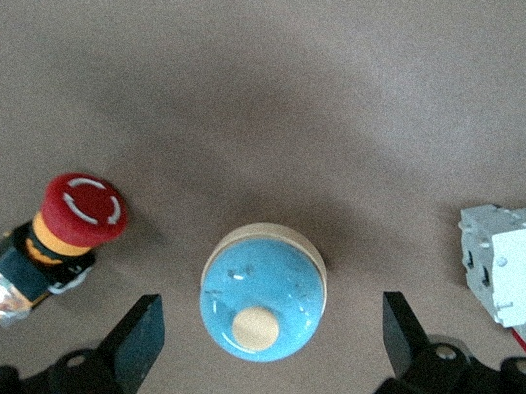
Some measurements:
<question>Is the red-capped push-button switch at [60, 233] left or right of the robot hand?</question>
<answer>left</answer>
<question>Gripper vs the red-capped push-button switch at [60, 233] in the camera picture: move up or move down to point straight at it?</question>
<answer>up</answer>
